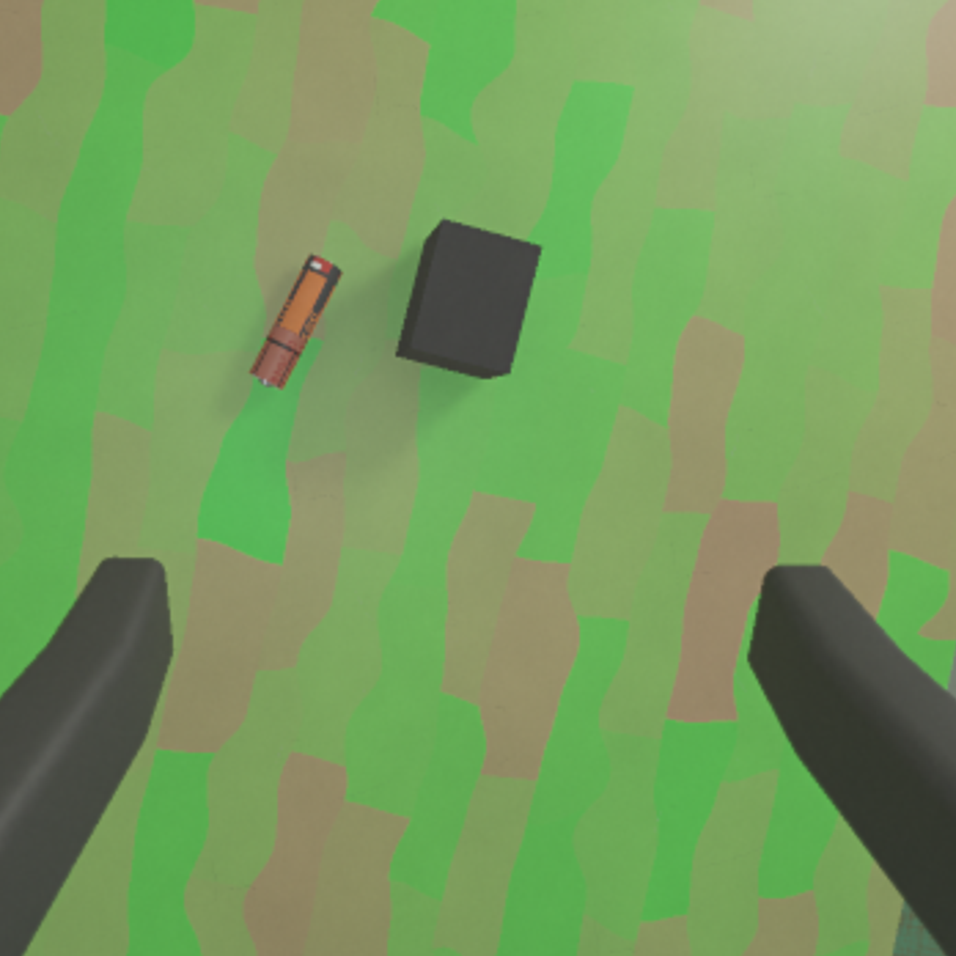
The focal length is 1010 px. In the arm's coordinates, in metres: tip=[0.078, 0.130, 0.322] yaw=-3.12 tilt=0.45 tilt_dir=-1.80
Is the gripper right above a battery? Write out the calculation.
Battery: pixel (295, 322)
Where the gripper would land: (335, 492)
Gap right in the image ≈ -0.016 m
Gap up in the image ≈ 0.063 m
Image right, in the arm's axes = (cos(yaw), sin(yaw)) = (cos(-3.12), sin(-3.12)) = (-1.000, -0.022)
Image up, in the arm's axes = (-sin(yaw), cos(yaw)) = (0.022, -1.000)
Move = gap right × image right + gap up × image up = -0.016 × (-1.000, -0.022) + 0.063 × (0.022, -1.000) = (0.017, -0.063) m
Goal = tip + move = (0.078, 0.130) + (0.017, -0.063) = (0.095, 0.067) m
Length of the move = √(0.017² + (-0.063)²) = 0.065 m
Lined up (within 0.02 m)? 0.065 ≥ 0.02, so no
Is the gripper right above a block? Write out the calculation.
Block: pixel (468, 300)
Where the gripper would land: (335, 492)
Gap right in the image ≈ 0.044 m
Gap up in the image ≈ 0.069 m
Image right, in the arm's axes = (cos(yaw), sin(yaw)) = (cos(-3.12), sin(-3.12)) = (-1.000, -0.022)
Image up, in the arm's axes = (-sin(yaw), cos(yaw)) = (0.022, -1.000)
Move = gap right × image right + gap up × image up = 0.044 × (-1.000, -0.022) + 0.069 × (0.022, -1.000) = (-0.042, -0.070) m
Goal = tip + move = (0.078, 0.130) + (-0.042, -0.070) = (0.036, 0.060) m
Length of the move = √((-0.042)² + (-0.070)²) = 0.082 m
Lined up (within 0.02 m)? 0.082 ≥ 0.02, so no
